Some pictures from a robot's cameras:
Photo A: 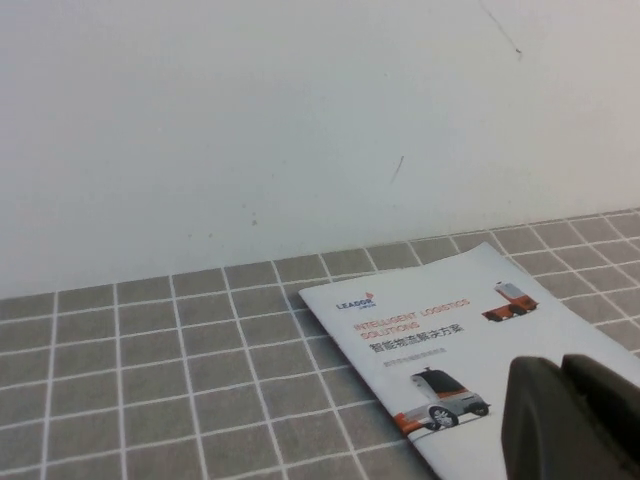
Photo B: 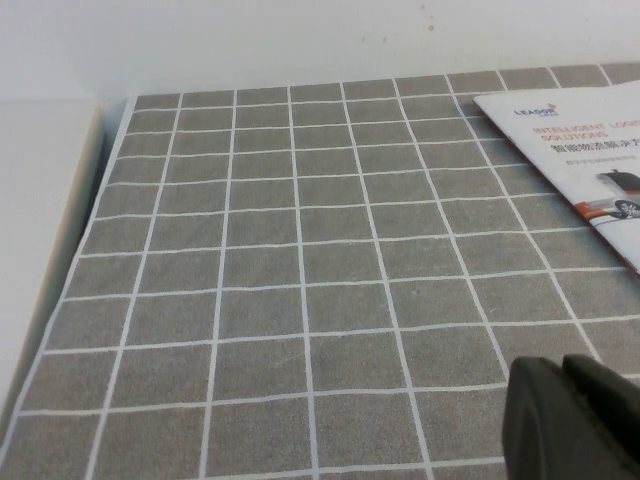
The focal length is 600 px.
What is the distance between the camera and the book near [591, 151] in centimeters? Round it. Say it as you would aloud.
Forty-seven centimetres
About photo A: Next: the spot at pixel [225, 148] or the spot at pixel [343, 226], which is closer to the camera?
The spot at pixel [225, 148]
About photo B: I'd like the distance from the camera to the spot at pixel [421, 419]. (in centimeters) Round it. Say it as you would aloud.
Twenty-nine centimetres
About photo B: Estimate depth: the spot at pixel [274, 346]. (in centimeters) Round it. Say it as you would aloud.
Thirty-three centimetres
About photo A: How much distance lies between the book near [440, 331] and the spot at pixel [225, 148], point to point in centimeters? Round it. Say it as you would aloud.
Twenty-five centimetres
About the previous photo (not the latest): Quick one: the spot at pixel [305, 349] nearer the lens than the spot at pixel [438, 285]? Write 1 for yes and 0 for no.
1
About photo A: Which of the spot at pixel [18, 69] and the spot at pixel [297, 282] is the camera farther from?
The spot at pixel [297, 282]
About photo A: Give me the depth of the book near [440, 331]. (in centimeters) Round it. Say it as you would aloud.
Fifty-three centimetres
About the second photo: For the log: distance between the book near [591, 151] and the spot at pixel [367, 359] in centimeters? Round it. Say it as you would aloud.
Twenty-seven centimetres
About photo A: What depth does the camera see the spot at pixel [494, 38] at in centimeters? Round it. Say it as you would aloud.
Fifty-six centimetres
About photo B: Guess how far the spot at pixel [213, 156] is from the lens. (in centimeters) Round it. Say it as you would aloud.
Fifty centimetres
